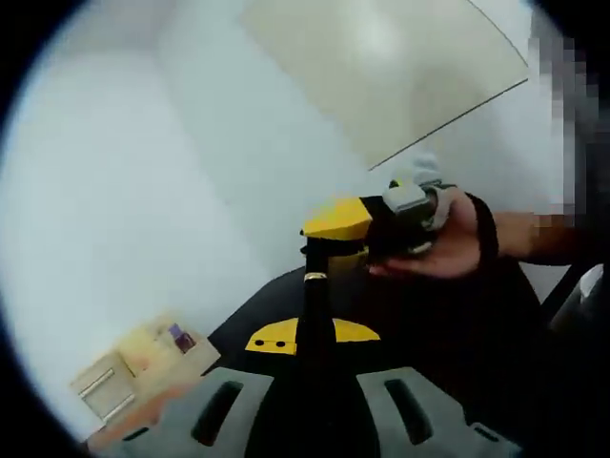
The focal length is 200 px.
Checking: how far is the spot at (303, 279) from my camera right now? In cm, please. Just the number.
53.0

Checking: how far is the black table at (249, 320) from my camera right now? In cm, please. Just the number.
45.6

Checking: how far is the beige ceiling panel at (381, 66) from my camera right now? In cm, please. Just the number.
32.7

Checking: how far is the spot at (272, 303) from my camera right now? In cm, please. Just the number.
48.6

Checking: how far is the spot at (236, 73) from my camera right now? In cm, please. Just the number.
48.6

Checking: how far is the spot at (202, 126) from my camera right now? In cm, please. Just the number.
63.1

